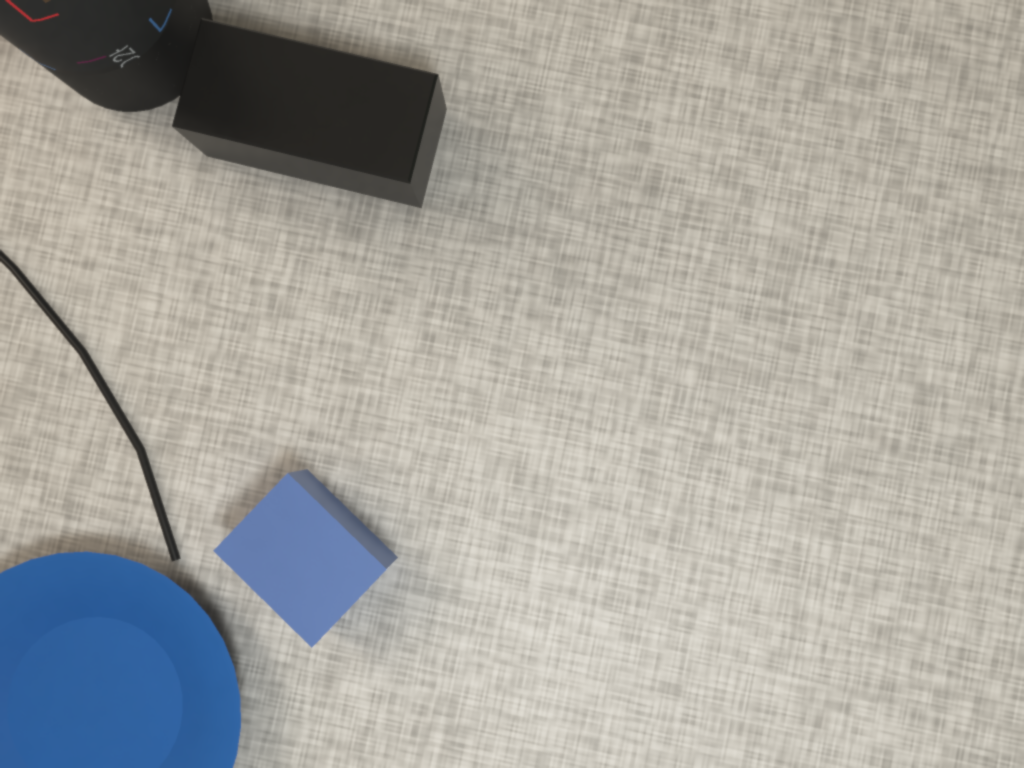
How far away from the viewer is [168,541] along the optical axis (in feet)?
1.197

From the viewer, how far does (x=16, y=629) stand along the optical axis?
359mm

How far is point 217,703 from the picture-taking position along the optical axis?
35.0 cm

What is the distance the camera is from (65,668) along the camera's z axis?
1.189 ft

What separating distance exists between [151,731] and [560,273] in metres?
0.273

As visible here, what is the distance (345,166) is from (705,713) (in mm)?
282

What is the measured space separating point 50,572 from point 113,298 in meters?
0.124

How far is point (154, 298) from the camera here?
375 millimetres

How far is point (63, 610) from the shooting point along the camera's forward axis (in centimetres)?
36.1

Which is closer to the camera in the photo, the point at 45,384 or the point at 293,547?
the point at 293,547

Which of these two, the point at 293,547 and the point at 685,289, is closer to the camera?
the point at 293,547

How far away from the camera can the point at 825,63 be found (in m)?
0.376

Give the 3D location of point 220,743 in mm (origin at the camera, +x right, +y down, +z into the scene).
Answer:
(-124, 153, 348)

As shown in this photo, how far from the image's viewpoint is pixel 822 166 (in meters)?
0.374

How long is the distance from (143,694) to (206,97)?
25.9 cm

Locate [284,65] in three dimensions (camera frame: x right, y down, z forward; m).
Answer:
(-0.094, -0.132, 0.338)

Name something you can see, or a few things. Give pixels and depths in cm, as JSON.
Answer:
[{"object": "block", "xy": [311, 112], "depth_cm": 33.7}]
